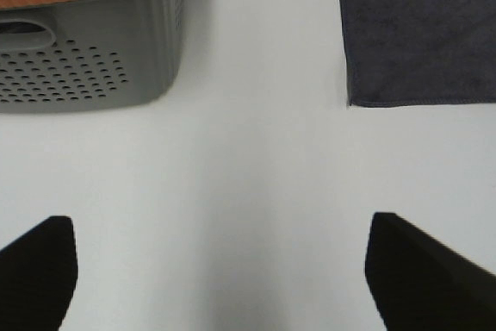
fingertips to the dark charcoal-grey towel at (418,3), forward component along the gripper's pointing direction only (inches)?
13.1
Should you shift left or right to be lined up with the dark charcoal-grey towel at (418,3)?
right
